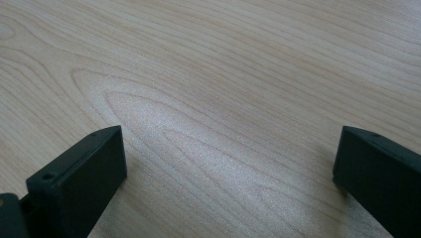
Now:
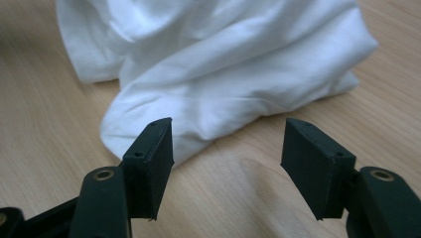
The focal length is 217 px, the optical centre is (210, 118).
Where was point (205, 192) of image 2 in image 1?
[62, 138]
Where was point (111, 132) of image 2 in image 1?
out of view
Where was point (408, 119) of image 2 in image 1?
[290, 21]
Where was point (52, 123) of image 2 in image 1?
out of view
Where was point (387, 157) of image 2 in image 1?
[269, 59]
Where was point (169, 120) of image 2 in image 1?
on the gripper
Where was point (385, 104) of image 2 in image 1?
[267, 12]
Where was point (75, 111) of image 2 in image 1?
out of view
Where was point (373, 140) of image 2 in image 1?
[255, 46]
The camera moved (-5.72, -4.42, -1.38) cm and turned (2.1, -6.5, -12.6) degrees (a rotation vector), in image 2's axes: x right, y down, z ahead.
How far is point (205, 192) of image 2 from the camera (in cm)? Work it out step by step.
Same point in image 1: (62, 138)
Lens distortion: small
With the camera's turn undone = (62, 138) rotated by (-2.1, 6.5, 12.6) degrees = (94, 116)
Disparity in x = 94 - 205 = -111 px
Pixels from centre = 94 - 210 = -116 px
Depth = (focal length · move right - pixels from centre · move ahead) / disparity = (217 · (-5.72) - (-116) · (-1.38)) / (-111) = (-1241.24 - 160.08) / (-111) = -1401.32 / (-111) = 12.6 cm
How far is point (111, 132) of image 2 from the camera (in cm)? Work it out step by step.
Same point in image 1: out of view, so can't triangulate
Estimated depth ≈ 10.5 cm
